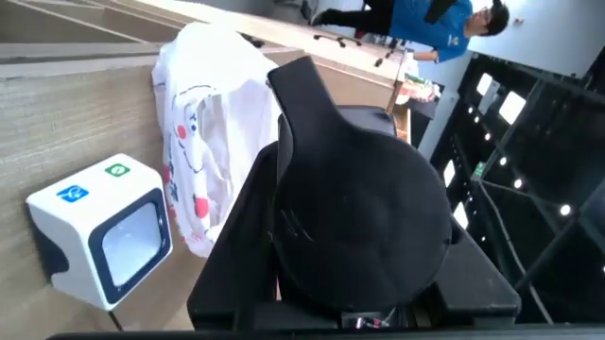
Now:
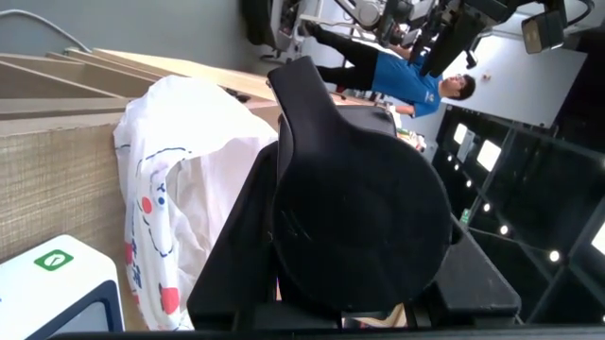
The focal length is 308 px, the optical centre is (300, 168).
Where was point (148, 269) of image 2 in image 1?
[184, 184]
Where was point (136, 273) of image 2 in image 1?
[173, 189]
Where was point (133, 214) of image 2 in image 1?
[170, 141]
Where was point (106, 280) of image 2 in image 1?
[154, 188]
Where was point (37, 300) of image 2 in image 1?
[111, 195]
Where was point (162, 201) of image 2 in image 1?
[194, 128]
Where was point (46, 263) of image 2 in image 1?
[113, 171]
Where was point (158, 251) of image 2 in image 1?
[192, 169]
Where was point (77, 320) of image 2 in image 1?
[137, 213]
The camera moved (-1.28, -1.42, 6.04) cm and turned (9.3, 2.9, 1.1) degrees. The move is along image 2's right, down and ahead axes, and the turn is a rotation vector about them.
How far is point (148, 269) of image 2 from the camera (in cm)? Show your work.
In image 1: (184, 184)
Lens distortion: small
With the camera's turn undone = (184, 184) rotated by (-9.3, -2.9, -1.1) degrees = (164, 238)
Parallax in y = 238 − 269 = -31 px
Pixels from centre = 238 − 168 = 70 px
Depth = (focal length × move down − pixels from centre × move ahead) ÷ parallax = (308 × (-1.42) − 70 × 6.04) ÷ (-31) = (-437.36 − 422.8) ÷ (-31) = -860.16 ÷ (-31) = 27.7 cm
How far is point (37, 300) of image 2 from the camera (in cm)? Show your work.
In image 1: (111, 195)
Lens distortion: small
With the camera's turn undone = (111, 195) rotated by (-9.3, -2.9, -1.1) degrees = (84, 252)
Parallax in y = 252 − 300 = -48 px
Pixels from centre = 252 − 168 = 84 px
Depth = (focal length × move down − pixels from centre × move ahead) ÷ parallax = (308 × (-1.42) − 84 × 6.04) ÷ (-48) = (-437.36 − 507.36) ÷ (-48) = -944.72 ÷ (-48) = 19.7 cm
